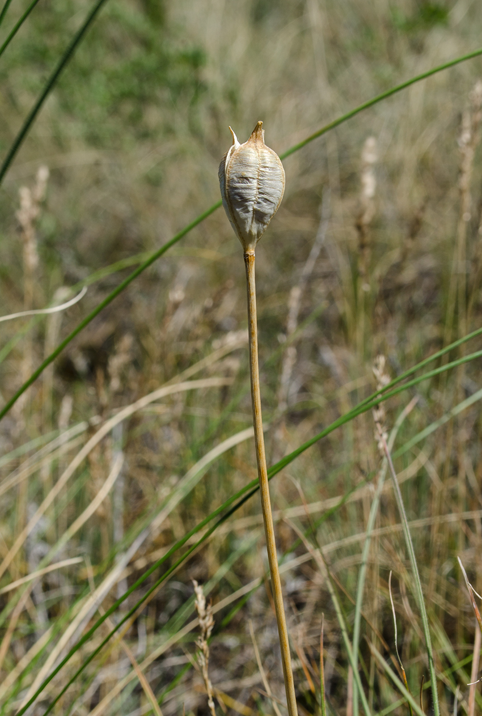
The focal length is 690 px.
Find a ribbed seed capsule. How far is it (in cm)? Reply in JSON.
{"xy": [250, 186], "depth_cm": 19.0}
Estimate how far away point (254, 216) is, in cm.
19.4
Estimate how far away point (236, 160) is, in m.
0.189
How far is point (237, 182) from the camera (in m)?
0.189
